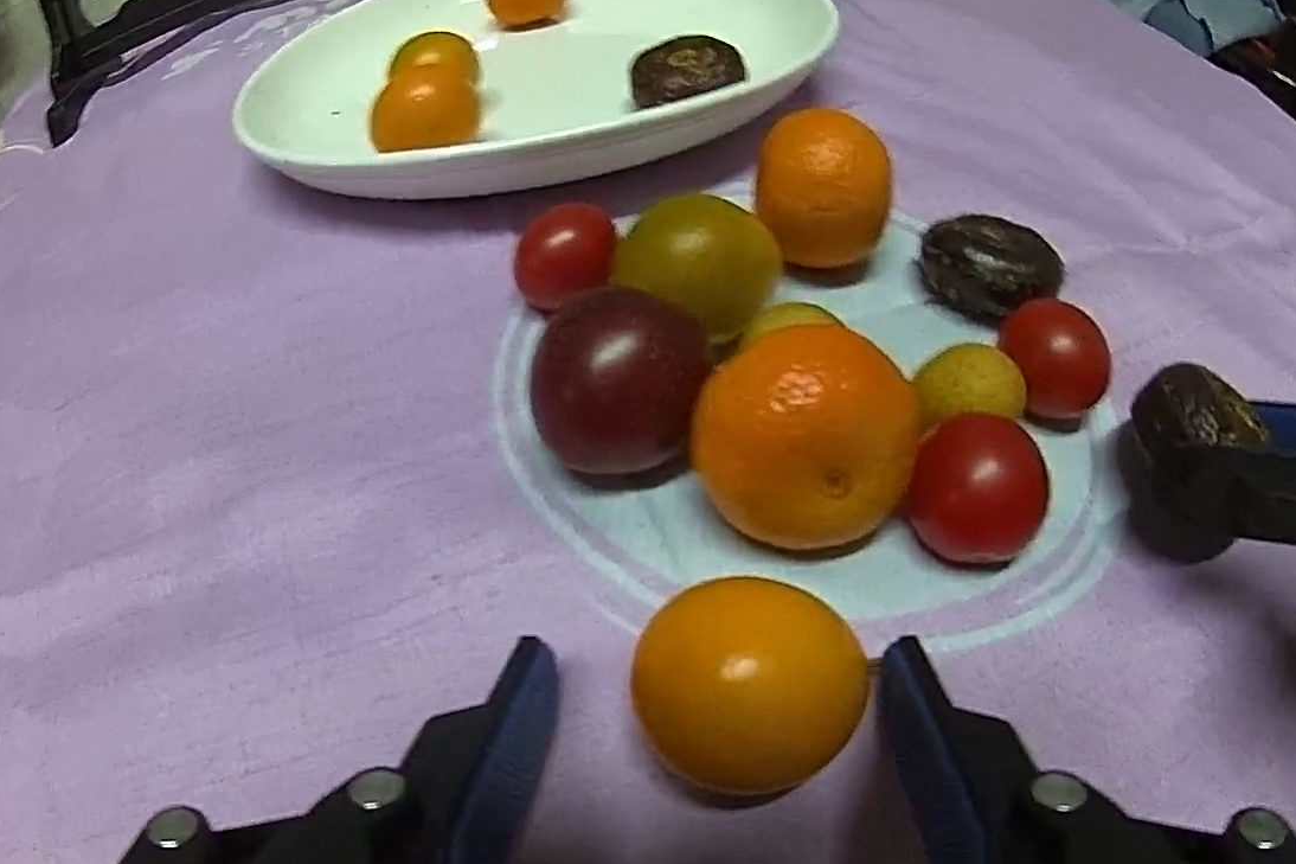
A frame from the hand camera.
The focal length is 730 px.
In the image, the white plate at (560, 114) is, relative to the purple cloth at (159, 499), on the right.
The side of the image the purple cloth at (159, 499) must move toward to reach the small orange fruit at (751, 682) is the right.
Pushing the white plate at (560, 114) to the small orange fruit at (751, 682) moves it, in depth from the camera, closer
